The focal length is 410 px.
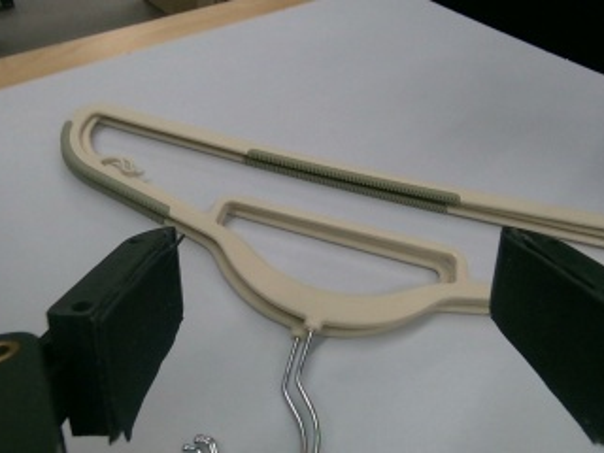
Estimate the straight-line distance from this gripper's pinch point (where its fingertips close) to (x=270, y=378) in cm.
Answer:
11.0

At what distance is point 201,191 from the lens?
0.274 meters

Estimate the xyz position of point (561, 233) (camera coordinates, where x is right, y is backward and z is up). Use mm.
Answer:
(177, -282, -5)

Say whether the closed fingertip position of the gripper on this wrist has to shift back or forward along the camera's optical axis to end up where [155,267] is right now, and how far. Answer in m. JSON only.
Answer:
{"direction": "back", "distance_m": 0.031}

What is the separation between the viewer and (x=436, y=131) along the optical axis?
13.75 inches

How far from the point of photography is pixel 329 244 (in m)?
0.255

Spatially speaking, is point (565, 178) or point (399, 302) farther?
point (565, 178)

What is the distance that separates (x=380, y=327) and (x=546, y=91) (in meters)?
0.341

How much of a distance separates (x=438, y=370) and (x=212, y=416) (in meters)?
0.113

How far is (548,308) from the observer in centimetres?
8.1

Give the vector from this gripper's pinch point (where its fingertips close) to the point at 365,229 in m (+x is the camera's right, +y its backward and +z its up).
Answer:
(0.033, -0.150, 0.005)

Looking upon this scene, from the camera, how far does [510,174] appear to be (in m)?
0.320

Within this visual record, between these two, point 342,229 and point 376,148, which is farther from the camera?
point 376,148

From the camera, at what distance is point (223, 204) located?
0.261m

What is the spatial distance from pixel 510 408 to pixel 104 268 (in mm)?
202

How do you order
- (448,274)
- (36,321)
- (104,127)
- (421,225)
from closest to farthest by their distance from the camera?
(36,321), (448,274), (421,225), (104,127)

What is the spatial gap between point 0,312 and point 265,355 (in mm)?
137

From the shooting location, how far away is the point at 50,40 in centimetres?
153.9

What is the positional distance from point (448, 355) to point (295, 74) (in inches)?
11.24

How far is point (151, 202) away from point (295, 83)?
19.1 centimetres

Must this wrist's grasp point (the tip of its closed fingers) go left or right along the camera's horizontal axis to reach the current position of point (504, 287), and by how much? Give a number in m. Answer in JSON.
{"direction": "right", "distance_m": 0.038}

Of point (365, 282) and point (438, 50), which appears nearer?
point (365, 282)

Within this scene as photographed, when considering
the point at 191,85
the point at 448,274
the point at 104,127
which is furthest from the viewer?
the point at 191,85

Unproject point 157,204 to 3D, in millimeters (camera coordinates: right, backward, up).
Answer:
(-91, -254, 14)

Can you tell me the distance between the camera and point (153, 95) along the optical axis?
1.122 feet

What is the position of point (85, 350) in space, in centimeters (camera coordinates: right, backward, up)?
(-3.4, -6.3, -2.0)

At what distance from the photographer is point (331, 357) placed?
0.207 meters
